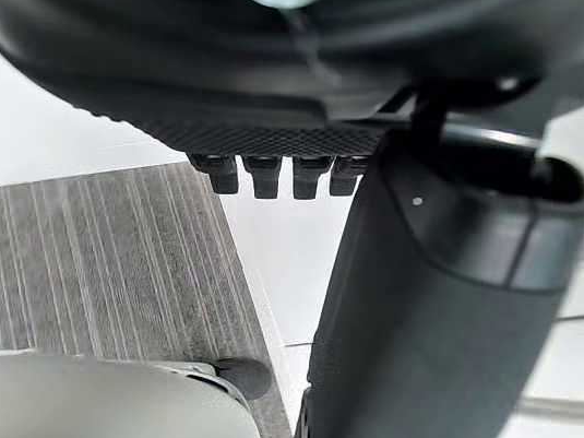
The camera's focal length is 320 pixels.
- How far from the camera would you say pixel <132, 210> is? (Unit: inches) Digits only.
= 25.8
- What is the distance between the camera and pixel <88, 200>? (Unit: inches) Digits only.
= 24.9
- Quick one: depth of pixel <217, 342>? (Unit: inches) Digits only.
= 24.5
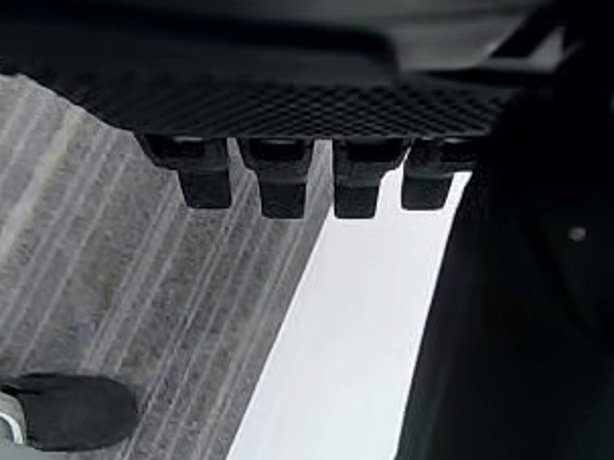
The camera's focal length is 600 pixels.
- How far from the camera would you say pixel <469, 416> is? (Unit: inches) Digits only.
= 2.3
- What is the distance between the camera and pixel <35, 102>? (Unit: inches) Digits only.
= 24.5
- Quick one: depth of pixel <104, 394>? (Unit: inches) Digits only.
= 23.4
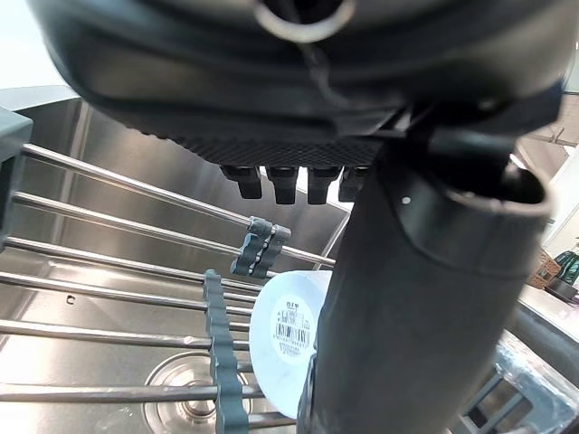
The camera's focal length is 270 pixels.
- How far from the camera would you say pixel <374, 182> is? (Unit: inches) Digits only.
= 2.3
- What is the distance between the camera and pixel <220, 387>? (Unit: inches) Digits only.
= 5.9
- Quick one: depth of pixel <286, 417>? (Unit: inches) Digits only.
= 6.8
